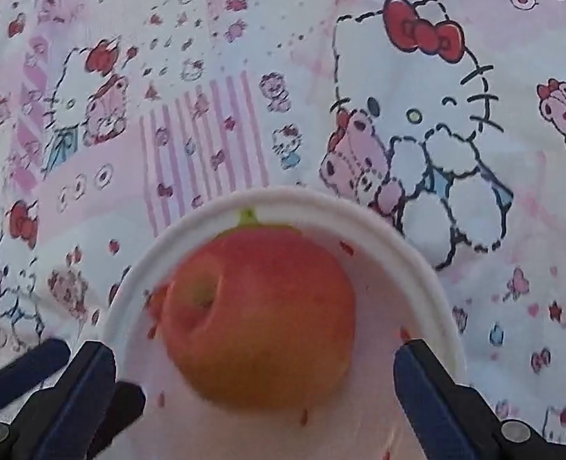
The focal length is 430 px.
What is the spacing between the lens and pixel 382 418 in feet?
0.556

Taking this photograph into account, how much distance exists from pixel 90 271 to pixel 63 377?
178 millimetres

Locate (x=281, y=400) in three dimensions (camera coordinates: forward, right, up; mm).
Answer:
(153, 0, -65)

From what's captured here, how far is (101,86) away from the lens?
12.07 inches

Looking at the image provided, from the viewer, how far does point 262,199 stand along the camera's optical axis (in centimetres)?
21.0

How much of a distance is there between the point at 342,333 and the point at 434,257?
0.169ft

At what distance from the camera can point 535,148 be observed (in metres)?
0.154

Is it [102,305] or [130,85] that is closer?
[102,305]

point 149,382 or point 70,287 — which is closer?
point 149,382

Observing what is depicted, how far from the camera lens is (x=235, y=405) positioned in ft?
0.516

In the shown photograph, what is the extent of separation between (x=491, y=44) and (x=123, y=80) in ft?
0.835

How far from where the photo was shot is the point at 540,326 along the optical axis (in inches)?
5.58

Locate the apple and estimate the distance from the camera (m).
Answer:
(261, 321), 0.144 m

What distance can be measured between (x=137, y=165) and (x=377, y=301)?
0.566ft

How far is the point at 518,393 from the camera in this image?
0.457 feet

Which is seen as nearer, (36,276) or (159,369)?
(159,369)

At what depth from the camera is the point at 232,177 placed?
233 mm

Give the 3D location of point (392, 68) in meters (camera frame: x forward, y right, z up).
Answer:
(0.191, 0.054, 0.077)
